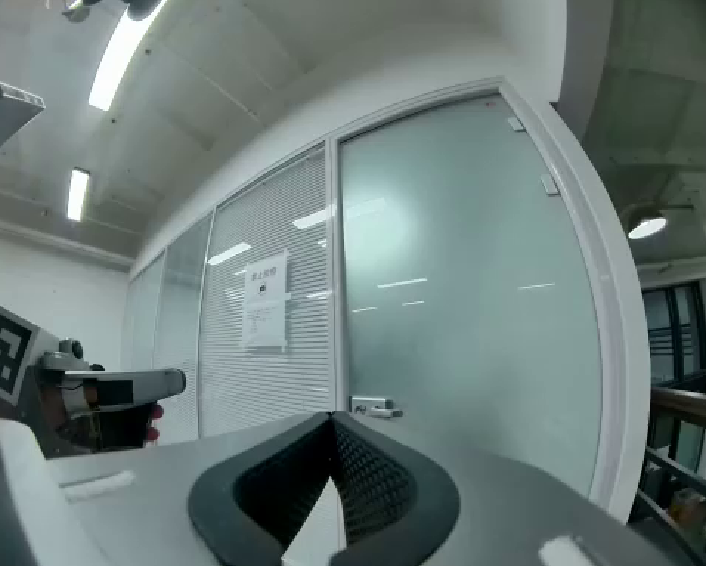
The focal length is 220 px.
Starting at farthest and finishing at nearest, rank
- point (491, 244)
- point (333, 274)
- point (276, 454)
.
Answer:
1. point (333, 274)
2. point (491, 244)
3. point (276, 454)

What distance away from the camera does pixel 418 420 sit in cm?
63.8

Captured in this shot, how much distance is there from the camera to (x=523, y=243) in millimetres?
622

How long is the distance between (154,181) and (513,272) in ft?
14.391

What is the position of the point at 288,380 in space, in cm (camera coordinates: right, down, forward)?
(-27.3, 41.4, 86.6)

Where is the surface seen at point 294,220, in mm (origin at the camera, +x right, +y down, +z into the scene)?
(-289, -315, 1087)

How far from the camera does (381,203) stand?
2.975ft

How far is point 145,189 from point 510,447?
192.61 inches

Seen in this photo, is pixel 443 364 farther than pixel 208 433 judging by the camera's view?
No

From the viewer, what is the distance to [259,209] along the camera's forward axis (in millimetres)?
1278

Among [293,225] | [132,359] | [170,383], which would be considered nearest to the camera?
[170,383]

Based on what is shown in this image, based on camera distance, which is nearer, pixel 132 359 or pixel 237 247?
pixel 237 247

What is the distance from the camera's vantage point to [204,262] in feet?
4.841

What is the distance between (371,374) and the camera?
2.469 ft

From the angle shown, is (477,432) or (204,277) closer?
(477,432)

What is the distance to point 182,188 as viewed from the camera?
2395mm

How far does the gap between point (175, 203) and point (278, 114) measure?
1989 millimetres

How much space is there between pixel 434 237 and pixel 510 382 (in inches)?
20.73

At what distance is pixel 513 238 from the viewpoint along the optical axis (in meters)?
0.641

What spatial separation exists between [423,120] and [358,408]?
1257mm

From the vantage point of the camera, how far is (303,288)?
0.944 m

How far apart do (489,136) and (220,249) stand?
1.627 meters

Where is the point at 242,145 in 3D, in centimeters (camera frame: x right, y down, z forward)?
(-93.5, -122.8, 168.7)
